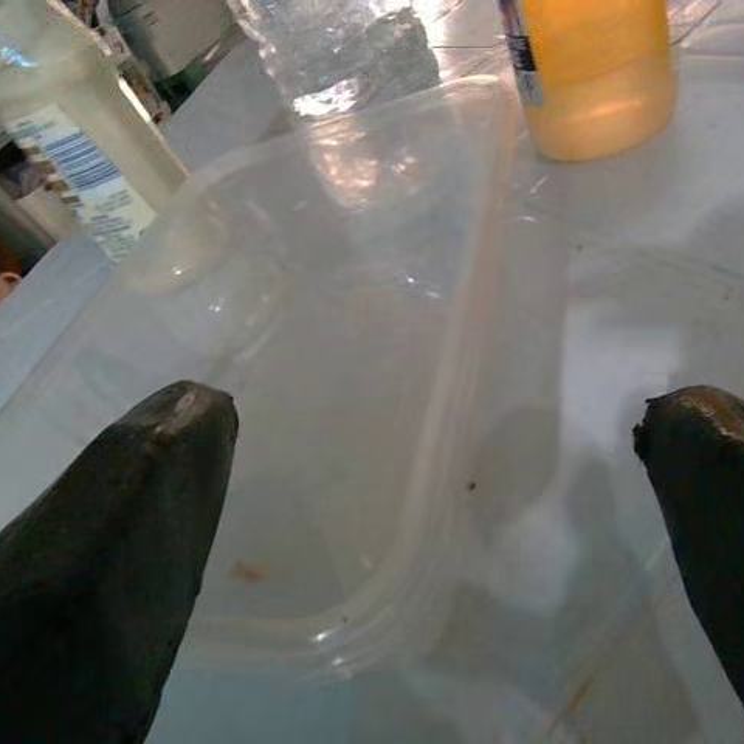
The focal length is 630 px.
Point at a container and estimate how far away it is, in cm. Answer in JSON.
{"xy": [334, 309], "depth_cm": 22.7}
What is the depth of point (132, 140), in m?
0.231
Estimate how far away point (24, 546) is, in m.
0.061
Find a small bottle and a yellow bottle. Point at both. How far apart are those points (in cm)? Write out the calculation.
Small bottle: at (41, 70), depth ≈ 21.3 cm
Yellow bottle: at (591, 61), depth ≈ 20.5 cm
Gap in the image plane ≈ 18.6 cm
Depth gap = 21.3 - 20.5 = 0.8 cm
Distance = sqrt(gap in the image plane^2 + depth gap^2) = sqrt(18.6^2 + 0.8^2) = 18.6 cm
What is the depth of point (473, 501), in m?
0.148
